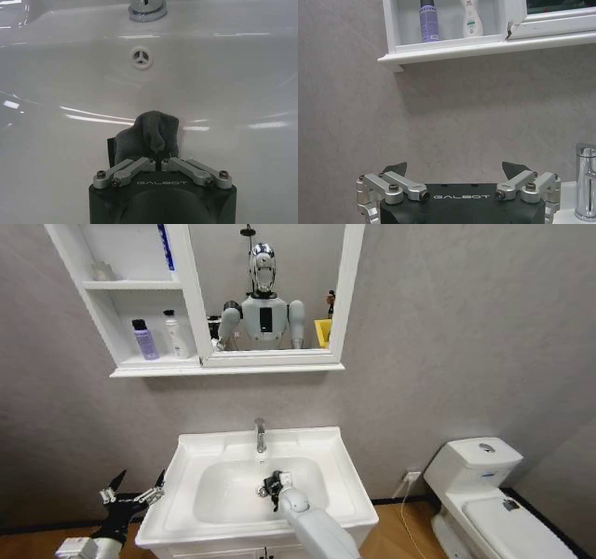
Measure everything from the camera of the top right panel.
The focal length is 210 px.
* **depth at the white bottle at pixel x=470, y=14:** 50.4 centimeters
* **the dark cap at pixel x=427, y=0 depth:** 50.9 centimeters
* **range to the point at x=359, y=150:** 60.4 centimeters
* **depth reading for the point at x=544, y=112:** 59.2 centimeters
* **camera-to-point at x=471, y=176 distance:** 60.0 centimeters
* **extra camera distance the point at x=463, y=58 compared to the point at x=441, y=47:** 9.2 centimeters
* **the point at x=595, y=24 range from camera:** 47.0 centimeters
* **the point at x=442, y=99 distance to camera:** 59.5 centimeters
